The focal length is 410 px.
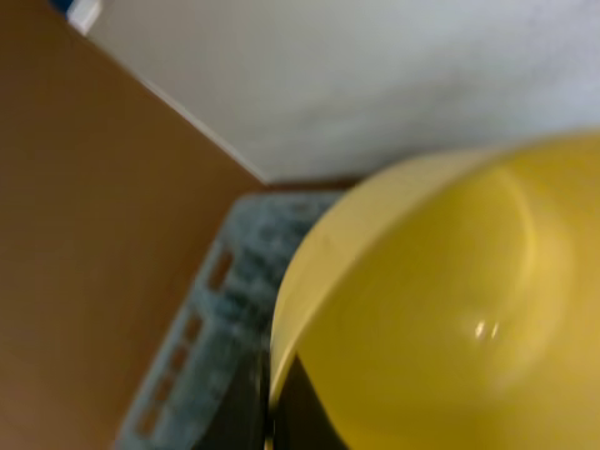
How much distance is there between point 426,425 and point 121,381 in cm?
52.5

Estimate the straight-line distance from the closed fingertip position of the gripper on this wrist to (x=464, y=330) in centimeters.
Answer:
9.5

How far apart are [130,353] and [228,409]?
0.57 meters

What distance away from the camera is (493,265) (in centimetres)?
15.5

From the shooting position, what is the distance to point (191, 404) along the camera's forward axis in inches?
18.96

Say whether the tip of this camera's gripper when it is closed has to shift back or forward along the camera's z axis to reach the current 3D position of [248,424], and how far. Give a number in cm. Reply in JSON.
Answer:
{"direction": "back", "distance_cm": 3.4}

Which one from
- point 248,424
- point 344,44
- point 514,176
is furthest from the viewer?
point 344,44

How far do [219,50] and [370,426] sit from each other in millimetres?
417

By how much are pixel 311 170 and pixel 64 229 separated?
35.3 centimetres

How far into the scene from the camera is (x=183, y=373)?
1.623ft

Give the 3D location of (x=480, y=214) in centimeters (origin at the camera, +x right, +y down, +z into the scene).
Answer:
(6.4, -0.4, 14.8)

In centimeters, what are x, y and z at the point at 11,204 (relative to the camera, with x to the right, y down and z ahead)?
(-34.9, -2.5, 46.8)

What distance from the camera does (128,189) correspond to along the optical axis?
557mm

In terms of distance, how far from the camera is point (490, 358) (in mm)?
160

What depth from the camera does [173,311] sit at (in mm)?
607

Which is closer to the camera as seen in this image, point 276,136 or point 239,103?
point 239,103

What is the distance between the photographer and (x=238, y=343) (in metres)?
0.49

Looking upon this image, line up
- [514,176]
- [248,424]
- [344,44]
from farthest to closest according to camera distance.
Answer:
[344,44], [514,176], [248,424]

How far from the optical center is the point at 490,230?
0.15 metres

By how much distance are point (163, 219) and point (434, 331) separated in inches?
19.91

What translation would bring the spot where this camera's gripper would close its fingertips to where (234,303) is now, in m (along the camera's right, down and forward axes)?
(-0.079, 0.067, 0.424)

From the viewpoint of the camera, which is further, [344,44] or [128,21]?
[128,21]

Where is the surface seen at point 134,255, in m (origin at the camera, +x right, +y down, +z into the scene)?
(-0.237, 0.044, 0.566)

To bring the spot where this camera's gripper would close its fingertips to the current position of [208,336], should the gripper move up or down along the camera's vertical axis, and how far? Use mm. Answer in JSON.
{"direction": "down", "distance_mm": 108}

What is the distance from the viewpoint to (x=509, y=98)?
0.35 m

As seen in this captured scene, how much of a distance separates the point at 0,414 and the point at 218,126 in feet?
1.55

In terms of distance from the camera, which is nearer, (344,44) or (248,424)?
(248,424)
